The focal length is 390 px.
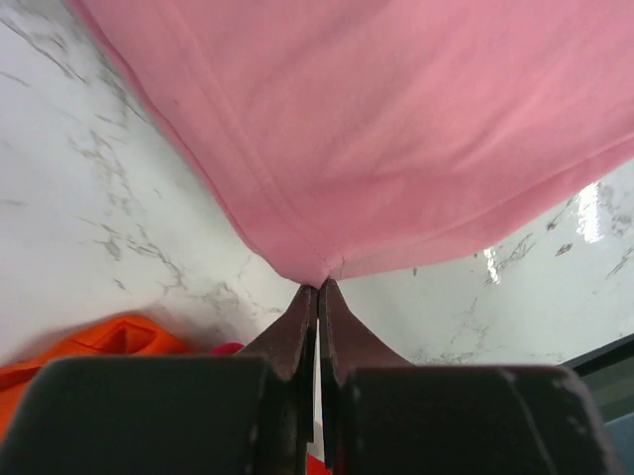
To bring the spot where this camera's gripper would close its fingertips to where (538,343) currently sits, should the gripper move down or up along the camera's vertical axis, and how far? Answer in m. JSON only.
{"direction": "down", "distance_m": 0.060}

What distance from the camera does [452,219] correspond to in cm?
18.8

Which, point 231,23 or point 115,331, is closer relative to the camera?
point 231,23

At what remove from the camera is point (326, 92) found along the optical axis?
0.15 m

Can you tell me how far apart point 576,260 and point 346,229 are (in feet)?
0.51

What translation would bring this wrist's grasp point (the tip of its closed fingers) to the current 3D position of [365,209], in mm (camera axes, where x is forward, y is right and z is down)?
(29, 21, -32)

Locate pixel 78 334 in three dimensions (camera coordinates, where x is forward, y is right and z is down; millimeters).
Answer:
(192, -121, 48)

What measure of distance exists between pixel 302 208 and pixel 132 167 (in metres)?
0.07

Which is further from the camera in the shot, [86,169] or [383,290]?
[383,290]

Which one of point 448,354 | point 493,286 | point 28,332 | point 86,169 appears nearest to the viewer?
point 86,169

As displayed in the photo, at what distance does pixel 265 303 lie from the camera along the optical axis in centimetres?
20.9

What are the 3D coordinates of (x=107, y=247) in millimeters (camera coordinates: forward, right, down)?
(170, -95, 4)

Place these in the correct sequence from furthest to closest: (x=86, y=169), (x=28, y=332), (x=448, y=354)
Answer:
(x=448, y=354) → (x=28, y=332) → (x=86, y=169)

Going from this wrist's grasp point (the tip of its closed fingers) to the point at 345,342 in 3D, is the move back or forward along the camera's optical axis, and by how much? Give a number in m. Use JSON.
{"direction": "back", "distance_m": 0.062}

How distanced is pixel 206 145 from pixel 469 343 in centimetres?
22.0

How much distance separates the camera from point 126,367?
3.4 cm

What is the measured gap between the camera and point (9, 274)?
0.552ft

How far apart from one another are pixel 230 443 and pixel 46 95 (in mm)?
147

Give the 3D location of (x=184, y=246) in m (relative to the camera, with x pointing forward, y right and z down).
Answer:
(0.177, -0.063, 0.004)

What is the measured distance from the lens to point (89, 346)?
19.0cm

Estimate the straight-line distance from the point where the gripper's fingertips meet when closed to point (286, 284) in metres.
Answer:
0.06

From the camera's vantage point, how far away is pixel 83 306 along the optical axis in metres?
0.19

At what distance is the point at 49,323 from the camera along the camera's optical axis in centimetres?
18.9

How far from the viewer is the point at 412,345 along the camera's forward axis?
25.9 centimetres

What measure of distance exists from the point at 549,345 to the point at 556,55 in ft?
0.73

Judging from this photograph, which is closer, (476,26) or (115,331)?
(476,26)

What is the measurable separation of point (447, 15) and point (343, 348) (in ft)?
0.40
